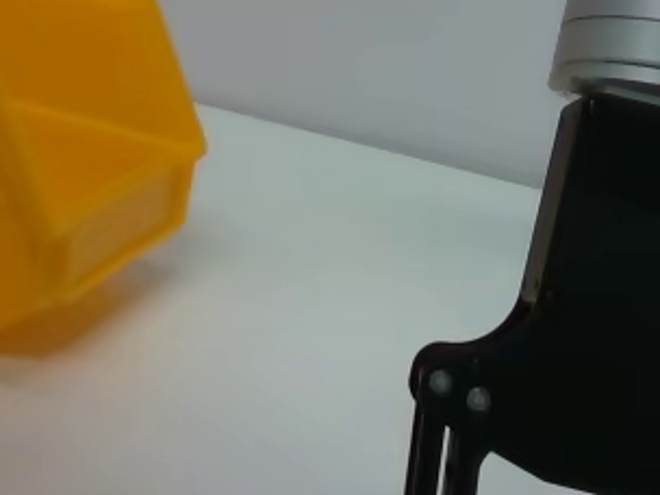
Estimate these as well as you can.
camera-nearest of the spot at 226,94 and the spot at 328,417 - The spot at 328,417.
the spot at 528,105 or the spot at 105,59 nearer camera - The spot at 105,59.
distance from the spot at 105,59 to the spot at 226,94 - 12.9 inches.
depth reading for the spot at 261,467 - 17.3 inches.
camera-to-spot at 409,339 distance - 22.1 inches.
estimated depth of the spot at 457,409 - 11.4 inches.
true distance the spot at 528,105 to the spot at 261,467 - 17.7 inches.
